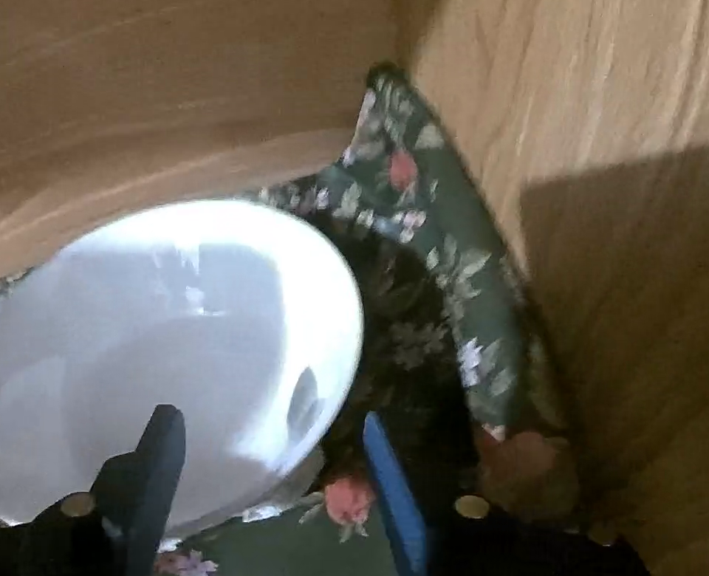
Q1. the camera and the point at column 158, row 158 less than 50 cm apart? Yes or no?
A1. Yes.

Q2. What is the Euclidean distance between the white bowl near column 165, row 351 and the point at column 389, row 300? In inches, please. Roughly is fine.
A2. About 4 in.

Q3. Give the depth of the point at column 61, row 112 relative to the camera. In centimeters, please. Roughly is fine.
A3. About 18 cm.

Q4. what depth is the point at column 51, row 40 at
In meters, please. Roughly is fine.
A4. About 0.15 m.

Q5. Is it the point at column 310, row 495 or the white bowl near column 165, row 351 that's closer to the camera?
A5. The point at column 310, row 495.

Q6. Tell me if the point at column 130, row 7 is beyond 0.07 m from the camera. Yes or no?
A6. Yes.

